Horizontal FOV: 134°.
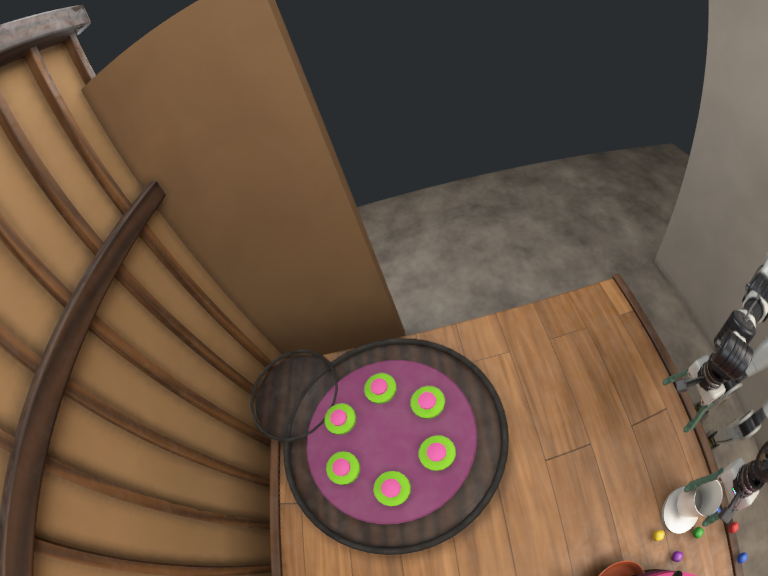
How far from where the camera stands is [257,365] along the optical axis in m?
1.56

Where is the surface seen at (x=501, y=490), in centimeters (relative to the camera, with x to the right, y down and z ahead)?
(28.4, 48.9, 65.7)

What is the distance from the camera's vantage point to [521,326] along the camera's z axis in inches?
36.80

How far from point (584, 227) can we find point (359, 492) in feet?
7.70

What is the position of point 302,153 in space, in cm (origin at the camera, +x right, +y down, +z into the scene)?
(-26.9, -44.5, 100.4)

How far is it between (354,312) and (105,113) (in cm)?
141.6

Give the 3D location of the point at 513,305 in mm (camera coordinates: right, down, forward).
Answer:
(793, 107, 1909)

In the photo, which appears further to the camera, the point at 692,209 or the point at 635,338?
the point at 692,209

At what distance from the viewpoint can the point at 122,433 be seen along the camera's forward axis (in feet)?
2.19

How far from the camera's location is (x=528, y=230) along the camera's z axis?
2277 mm

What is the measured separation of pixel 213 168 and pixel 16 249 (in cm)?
70.8

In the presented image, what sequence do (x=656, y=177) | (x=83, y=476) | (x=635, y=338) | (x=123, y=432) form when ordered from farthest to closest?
(x=656, y=177) > (x=635, y=338) > (x=123, y=432) > (x=83, y=476)

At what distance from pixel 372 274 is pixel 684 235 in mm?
1895

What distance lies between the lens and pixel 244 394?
1.37 meters

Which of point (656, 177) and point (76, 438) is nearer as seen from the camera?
point (76, 438)

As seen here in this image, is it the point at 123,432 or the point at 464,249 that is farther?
the point at 464,249

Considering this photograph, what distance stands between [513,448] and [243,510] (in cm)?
108.2

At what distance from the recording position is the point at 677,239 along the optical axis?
146.7cm

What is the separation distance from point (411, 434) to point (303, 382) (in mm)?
381

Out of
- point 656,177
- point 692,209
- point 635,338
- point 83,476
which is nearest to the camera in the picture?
point 83,476

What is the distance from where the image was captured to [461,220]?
2.53 m

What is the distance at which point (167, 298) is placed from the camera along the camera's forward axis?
3.400 feet

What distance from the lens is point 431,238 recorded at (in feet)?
8.15
